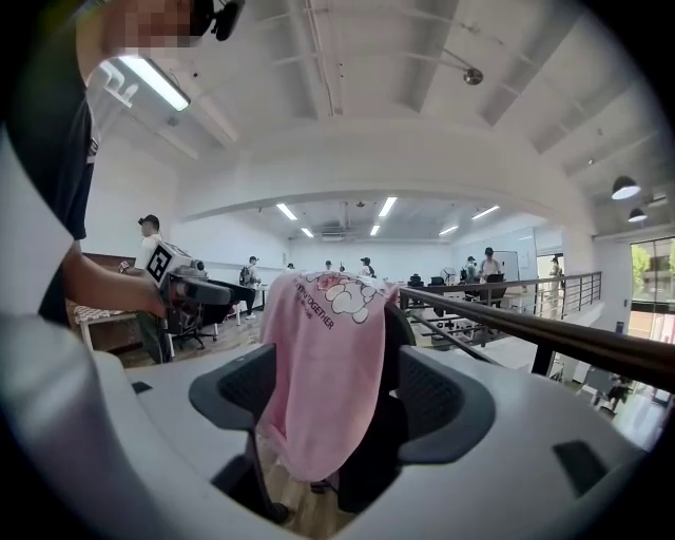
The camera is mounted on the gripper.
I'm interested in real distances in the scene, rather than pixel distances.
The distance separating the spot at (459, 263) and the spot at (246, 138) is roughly 6.1m.
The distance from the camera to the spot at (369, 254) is 4.9m.
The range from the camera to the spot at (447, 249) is 4.6m.
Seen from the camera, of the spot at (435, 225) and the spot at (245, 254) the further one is the spot at (435, 225).
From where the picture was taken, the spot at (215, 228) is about 2.9m away.
